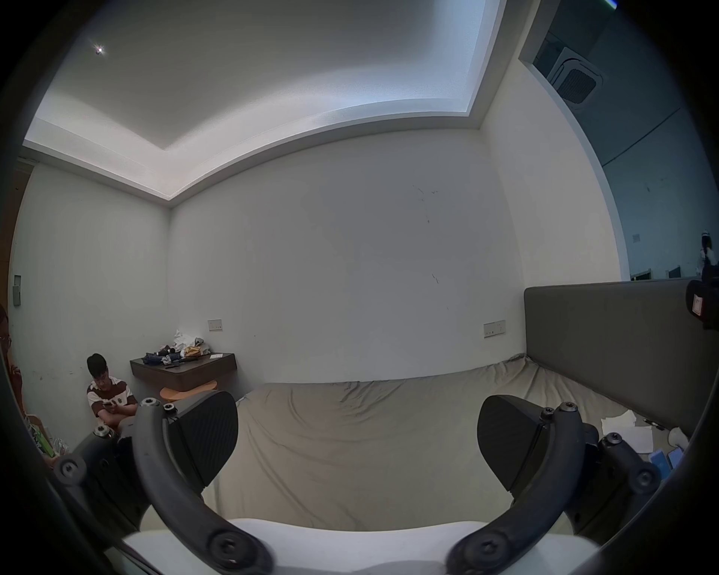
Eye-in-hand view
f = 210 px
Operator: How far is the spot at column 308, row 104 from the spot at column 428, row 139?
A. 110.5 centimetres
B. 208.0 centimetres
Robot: A
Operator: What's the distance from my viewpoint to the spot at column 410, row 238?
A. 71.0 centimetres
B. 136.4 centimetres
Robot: B
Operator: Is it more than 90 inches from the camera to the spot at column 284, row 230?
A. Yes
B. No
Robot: B
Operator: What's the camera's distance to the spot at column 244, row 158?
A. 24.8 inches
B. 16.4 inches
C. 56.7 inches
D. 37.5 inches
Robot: C
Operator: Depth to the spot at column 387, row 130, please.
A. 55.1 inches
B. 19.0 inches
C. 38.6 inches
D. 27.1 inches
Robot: A
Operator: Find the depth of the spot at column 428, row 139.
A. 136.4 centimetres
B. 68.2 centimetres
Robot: A
